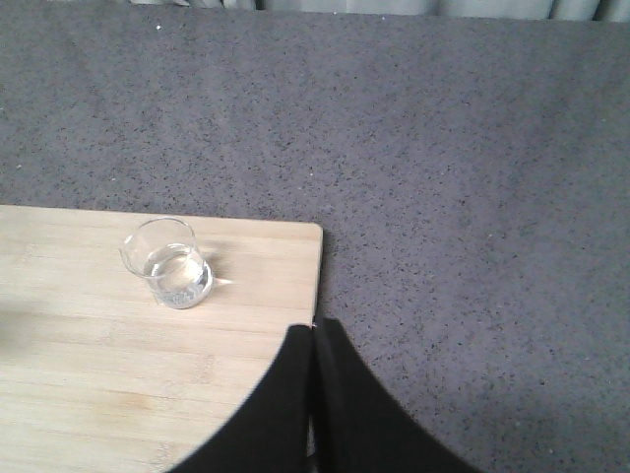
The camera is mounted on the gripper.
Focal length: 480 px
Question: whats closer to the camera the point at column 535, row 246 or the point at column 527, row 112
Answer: Looks like the point at column 535, row 246.

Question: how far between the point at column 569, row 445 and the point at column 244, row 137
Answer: Straight line: 0.372 m.

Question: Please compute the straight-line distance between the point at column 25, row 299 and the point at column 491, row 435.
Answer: About 0.356 m apart.

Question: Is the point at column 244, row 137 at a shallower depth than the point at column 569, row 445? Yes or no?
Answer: No

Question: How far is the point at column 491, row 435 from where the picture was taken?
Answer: 0.323 m.

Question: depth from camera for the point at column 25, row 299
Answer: 0.377 m, roughly.

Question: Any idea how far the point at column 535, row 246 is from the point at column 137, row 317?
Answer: It's about 0.320 m.

